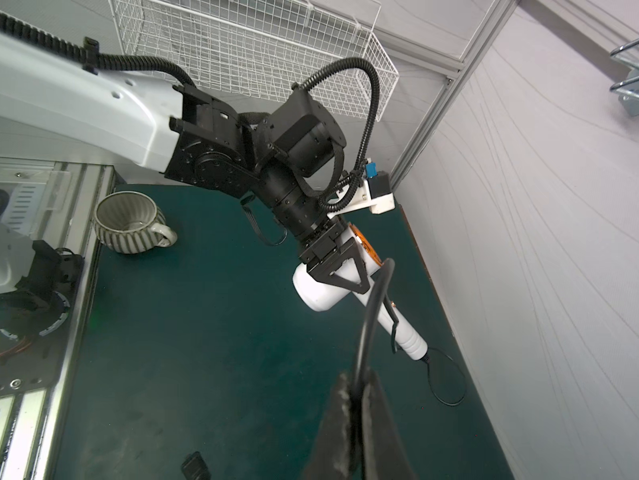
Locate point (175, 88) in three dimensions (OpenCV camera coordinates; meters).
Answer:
(-0.118, -0.119, 0.240)

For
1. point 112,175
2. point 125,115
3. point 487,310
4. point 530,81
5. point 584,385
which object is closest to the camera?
point 125,115

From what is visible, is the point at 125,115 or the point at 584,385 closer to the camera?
the point at 125,115

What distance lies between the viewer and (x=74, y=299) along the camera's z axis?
507 millimetres

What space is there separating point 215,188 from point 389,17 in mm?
474

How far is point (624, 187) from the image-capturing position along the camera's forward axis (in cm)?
35.5

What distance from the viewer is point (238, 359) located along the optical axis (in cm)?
51.9

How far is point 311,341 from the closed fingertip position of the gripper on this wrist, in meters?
0.50

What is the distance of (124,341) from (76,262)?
0.527ft

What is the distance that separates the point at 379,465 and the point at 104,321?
58.2 cm

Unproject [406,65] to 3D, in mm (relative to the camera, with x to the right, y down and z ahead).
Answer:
(198, -366, 576)

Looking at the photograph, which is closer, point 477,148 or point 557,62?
point 557,62

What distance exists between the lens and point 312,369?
0.54 m

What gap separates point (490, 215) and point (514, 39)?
34.3cm

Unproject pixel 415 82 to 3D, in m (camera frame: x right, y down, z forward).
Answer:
(0.234, -0.352, 0.613)

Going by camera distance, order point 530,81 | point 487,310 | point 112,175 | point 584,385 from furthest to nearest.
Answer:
point 112,175 → point 487,310 → point 530,81 → point 584,385

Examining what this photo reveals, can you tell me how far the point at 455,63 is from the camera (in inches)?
22.48

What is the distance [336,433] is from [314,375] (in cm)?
50.9

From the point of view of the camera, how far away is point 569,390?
0.44 meters

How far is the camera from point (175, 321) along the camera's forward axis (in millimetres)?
529

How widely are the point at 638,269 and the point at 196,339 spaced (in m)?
0.73

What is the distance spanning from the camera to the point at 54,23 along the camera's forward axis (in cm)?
44.3

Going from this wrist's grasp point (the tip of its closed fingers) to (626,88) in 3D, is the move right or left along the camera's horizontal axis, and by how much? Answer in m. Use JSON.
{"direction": "right", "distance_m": 0.408}

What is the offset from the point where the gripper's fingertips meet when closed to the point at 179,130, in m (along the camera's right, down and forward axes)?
(-0.122, -0.130, 0.133)

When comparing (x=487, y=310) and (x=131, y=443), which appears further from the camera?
(x=487, y=310)

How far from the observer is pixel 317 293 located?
339mm

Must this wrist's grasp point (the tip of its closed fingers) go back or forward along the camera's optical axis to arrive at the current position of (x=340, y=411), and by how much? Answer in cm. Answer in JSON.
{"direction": "back", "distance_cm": 2.1}
